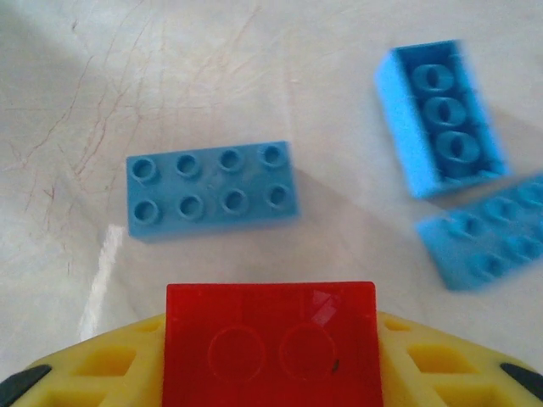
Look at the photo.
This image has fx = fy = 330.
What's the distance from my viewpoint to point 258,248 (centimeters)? 14 centimeters
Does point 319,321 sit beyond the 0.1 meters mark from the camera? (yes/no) No
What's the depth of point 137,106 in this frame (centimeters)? 15 centimeters
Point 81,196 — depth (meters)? 0.14 meters
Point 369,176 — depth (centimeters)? 15 centimeters
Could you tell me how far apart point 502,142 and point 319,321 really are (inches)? 6 inches
